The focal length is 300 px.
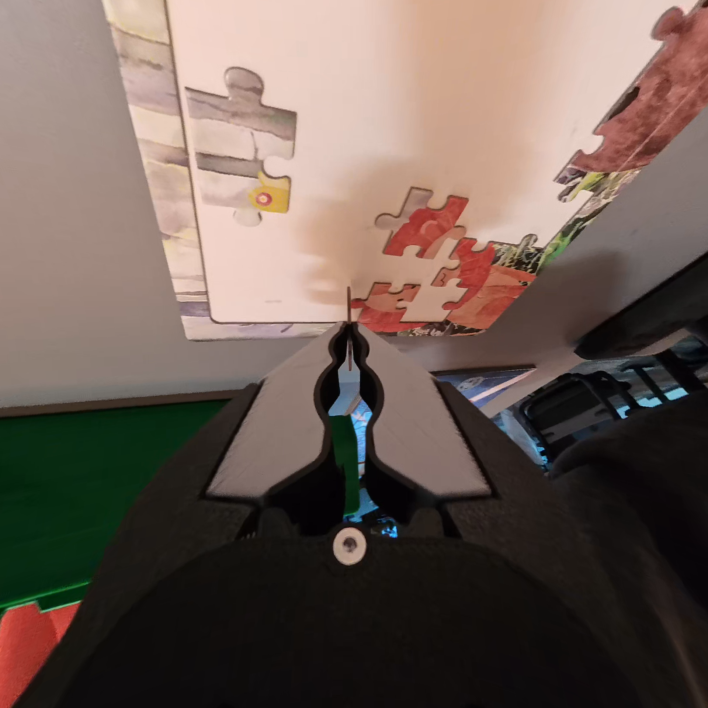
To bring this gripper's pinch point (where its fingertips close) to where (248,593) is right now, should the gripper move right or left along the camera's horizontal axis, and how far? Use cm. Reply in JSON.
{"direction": "left", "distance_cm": 1.6}

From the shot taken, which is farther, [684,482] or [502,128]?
[684,482]

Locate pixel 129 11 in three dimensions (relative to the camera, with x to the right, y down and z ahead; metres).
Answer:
(-0.053, -0.081, 0.071)

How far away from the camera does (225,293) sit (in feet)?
0.490

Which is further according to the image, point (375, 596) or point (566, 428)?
point (566, 428)

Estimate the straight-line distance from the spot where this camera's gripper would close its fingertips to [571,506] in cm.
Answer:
24.2

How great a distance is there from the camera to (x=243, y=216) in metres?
0.119

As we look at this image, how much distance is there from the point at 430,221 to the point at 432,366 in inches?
6.48

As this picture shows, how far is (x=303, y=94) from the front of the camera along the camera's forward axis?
0.301 feet

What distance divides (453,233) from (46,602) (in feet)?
1.495

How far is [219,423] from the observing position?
80mm

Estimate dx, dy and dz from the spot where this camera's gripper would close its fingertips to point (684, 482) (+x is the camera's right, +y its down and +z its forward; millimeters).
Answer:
(234, 105, 57)

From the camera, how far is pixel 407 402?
87 millimetres

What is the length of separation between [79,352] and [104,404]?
0.202ft

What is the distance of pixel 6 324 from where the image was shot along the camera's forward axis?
5.21 inches

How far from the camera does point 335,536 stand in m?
0.053

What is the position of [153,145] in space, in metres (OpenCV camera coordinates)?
(-0.063, -0.065, 0.093)

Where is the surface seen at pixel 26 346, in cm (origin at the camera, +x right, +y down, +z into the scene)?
(-16.0, -0.4, 14.5)

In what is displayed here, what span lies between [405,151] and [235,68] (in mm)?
61

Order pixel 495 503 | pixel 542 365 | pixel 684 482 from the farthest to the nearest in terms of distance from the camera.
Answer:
1. pixel 542 365
2. pixel 684 482
3. pixel 495 503

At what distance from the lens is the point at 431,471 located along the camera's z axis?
0.224 ft

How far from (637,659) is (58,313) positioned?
0.207 metres

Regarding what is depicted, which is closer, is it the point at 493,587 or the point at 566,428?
the point at 493,587

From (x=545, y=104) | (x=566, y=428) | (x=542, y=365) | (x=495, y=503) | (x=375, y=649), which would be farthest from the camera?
(x=566, y=428)

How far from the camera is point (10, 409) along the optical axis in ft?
0.596

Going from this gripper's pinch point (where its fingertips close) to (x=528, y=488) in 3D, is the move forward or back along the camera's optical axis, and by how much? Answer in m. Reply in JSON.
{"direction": "back", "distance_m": 0.088}

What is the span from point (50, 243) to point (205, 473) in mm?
111
